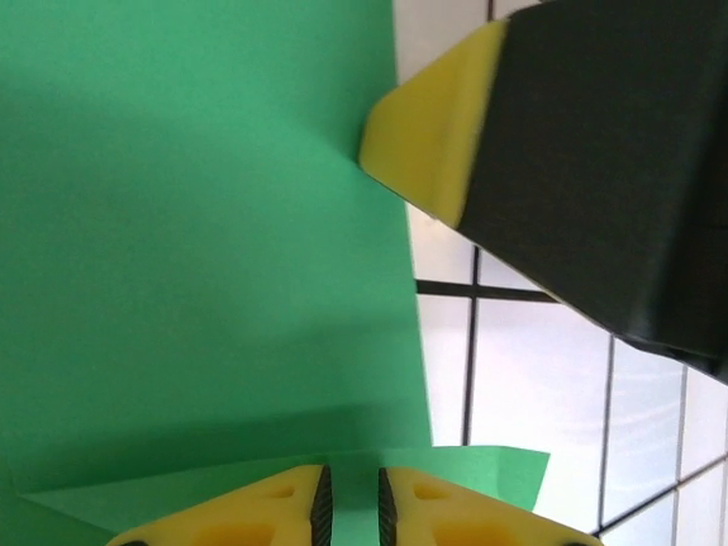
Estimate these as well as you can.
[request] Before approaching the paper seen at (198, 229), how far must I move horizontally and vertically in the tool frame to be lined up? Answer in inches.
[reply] Left 1.2 inches and up 1.7 inches.
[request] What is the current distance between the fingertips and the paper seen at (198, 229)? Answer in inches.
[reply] Around 2.3 inches.
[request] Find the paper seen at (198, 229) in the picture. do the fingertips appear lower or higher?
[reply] Lower.
